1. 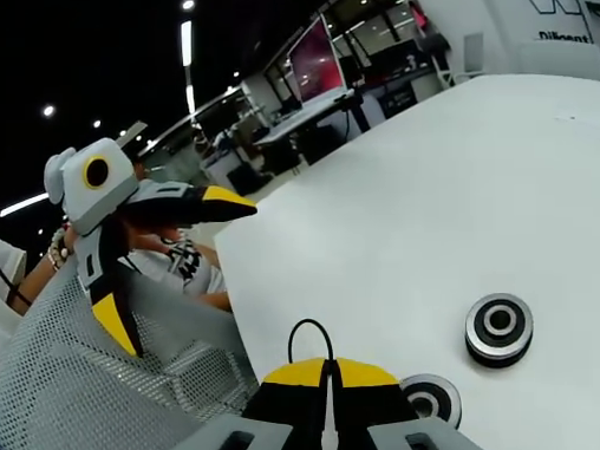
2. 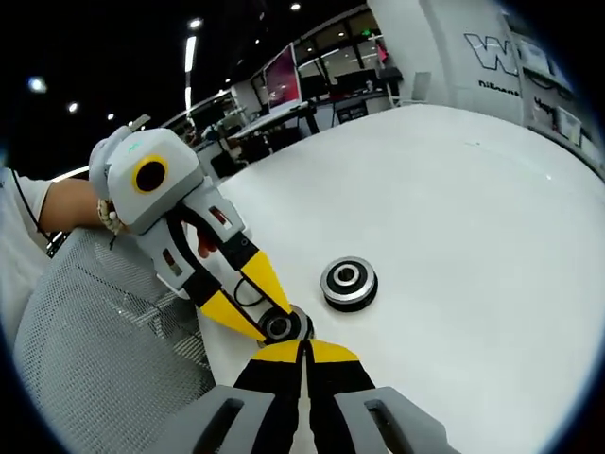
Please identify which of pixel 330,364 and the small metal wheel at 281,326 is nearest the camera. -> pixel 330,364
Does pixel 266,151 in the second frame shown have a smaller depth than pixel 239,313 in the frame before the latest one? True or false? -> false
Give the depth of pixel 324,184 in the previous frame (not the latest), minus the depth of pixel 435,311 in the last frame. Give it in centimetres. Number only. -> 31.2
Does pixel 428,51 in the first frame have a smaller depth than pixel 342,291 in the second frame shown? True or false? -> false
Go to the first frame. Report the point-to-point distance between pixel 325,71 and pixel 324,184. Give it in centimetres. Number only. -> 40.4
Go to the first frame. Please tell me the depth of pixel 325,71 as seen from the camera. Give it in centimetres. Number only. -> 60.6
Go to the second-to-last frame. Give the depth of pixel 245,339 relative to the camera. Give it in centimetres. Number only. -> 21.8
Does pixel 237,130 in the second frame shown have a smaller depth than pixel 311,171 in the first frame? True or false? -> false
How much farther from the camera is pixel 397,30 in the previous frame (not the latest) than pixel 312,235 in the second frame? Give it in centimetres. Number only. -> 219.2
